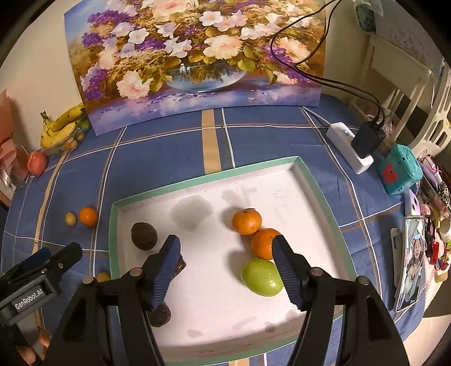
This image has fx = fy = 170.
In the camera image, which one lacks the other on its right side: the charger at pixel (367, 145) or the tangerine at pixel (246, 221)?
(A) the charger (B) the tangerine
(A) the charger
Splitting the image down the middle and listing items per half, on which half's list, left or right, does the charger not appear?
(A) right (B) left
(B) left
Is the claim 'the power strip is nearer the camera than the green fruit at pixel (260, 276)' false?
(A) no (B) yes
(B) yes
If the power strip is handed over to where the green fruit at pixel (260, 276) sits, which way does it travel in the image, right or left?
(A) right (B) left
(B) left
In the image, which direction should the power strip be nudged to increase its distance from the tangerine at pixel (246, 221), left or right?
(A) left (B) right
(B) right
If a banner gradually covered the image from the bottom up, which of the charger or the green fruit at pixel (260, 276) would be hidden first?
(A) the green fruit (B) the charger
(A) the green fruit
